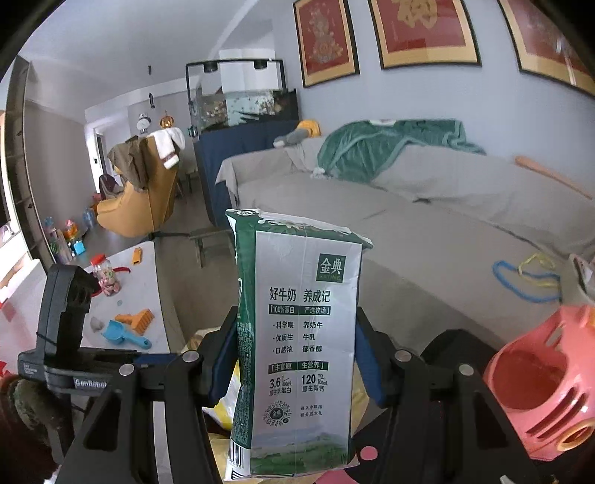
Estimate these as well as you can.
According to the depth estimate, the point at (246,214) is 108 mm from the camera.
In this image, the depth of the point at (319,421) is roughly 86 mm.
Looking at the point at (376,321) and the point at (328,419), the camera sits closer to the point at (328,419).
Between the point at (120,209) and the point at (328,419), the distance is 1910 mm.
